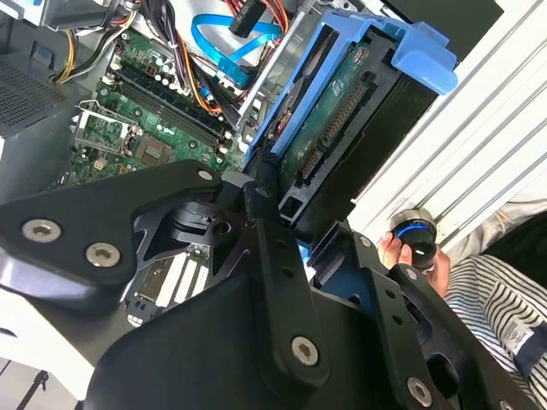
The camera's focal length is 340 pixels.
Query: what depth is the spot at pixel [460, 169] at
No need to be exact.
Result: 45 centimeters
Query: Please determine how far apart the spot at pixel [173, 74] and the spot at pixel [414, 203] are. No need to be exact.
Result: 36 centimeters
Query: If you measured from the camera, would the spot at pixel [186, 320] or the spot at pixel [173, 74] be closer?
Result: the spot at pixel [186, 320]
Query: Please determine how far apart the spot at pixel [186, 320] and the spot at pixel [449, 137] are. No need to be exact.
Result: 45 centimeters
